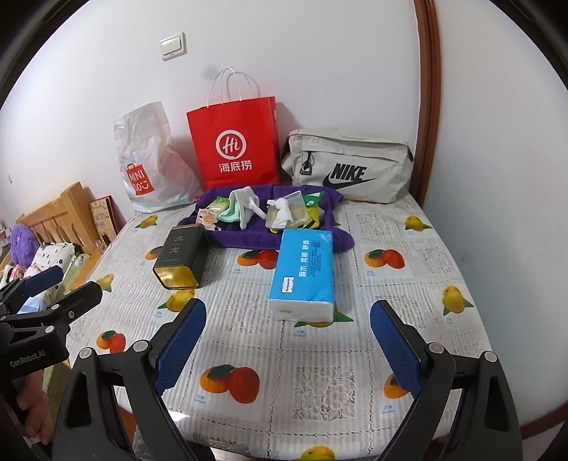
### Which would be less likely to stick out past the edges of a small coaster if placed on it, the blue tissue pack or the white plastic bag at pixel (158,179)?
a: the blue tissue pack
b: the white plastic bag
a

### On a crowded shelf, which would be harder to squeeze into a gap, the blue tissue pack or the white plastic bag at pixel (158,179)?
a: the white plastic bag
b: the blue tissue pack
a

